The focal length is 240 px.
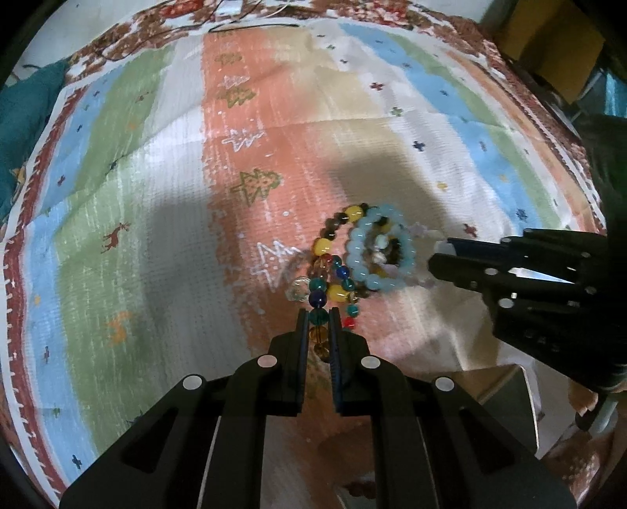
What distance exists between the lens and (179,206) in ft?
0.58

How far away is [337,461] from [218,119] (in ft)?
1.08

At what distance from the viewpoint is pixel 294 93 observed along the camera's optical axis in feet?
0.79

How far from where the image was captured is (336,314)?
113mm

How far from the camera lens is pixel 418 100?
26.9 centimetres

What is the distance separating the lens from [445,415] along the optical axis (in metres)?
0.05

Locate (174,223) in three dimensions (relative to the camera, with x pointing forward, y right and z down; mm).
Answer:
(171, -117, -29)

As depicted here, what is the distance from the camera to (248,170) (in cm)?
19.6

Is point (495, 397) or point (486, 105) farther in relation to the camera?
point (486, 105)

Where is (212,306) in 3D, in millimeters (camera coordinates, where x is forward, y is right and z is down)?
(156, -74, 34)

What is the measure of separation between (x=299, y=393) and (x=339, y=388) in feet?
0.04

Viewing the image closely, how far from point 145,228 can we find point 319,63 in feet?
1.11

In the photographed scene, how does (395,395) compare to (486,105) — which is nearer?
(395,395)

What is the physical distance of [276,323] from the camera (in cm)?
15.9

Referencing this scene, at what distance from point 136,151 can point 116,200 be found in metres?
0.05

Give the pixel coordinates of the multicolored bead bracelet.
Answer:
[319, 274]

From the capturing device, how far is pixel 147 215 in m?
0.17

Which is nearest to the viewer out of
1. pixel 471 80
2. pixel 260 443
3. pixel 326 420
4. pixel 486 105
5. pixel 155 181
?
pixel 260 443
